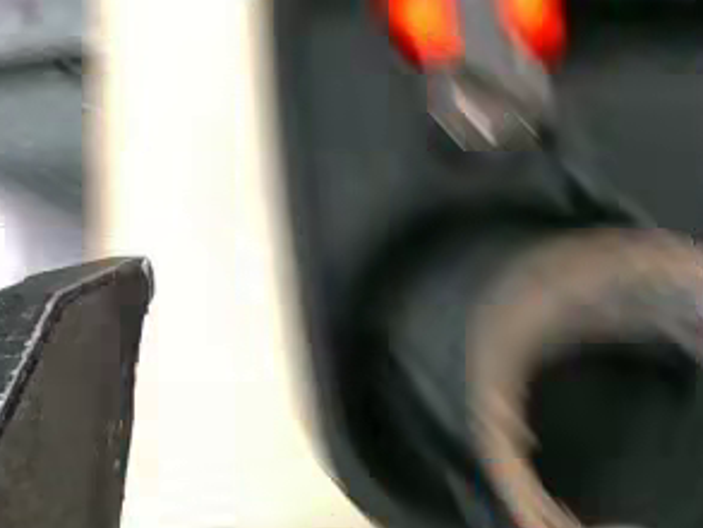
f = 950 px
The distance from the camera to the surface at (305, 270) is 15.0 centimeters.
The distance from the camera to the surface at (622, 459) is 14.5 centimeters.
The distance from the camera to the surface at (608, 279) is 15.4 centimeters.
The distance from the camera to the surface at (171, 130) is 19.1 centimeters.
The distance from the camera to the surface at (656, 224) is 15.6 centimeters.
